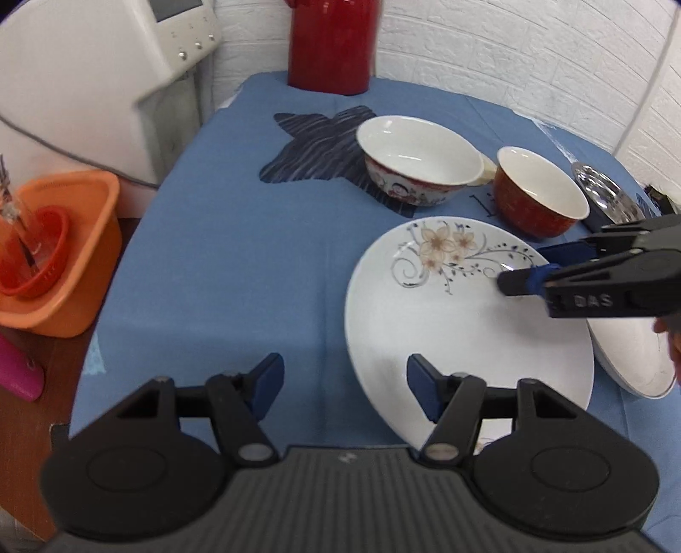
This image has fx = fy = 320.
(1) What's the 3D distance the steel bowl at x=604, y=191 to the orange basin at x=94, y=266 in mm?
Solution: 706 millimetres.
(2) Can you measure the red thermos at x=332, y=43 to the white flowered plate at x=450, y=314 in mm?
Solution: 402 millimetres.
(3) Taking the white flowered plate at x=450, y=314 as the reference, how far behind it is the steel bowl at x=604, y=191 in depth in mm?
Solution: 118 millimetres.
